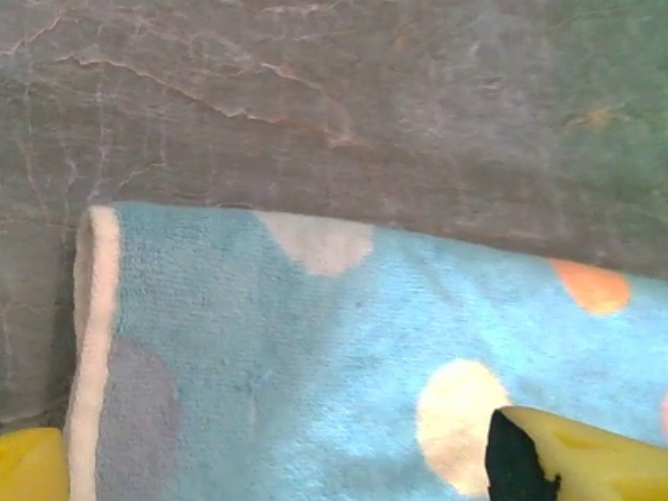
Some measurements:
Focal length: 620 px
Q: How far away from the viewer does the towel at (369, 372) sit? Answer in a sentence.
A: It's roughly 0.193 m from the lens.
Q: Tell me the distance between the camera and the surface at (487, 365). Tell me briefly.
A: Approximately 0.221 m.
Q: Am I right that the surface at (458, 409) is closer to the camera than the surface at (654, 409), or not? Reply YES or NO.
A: YES
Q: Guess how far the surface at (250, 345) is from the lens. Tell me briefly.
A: About 0.171 m.
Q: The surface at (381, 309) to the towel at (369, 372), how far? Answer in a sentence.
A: My estimate is 0.020 m.
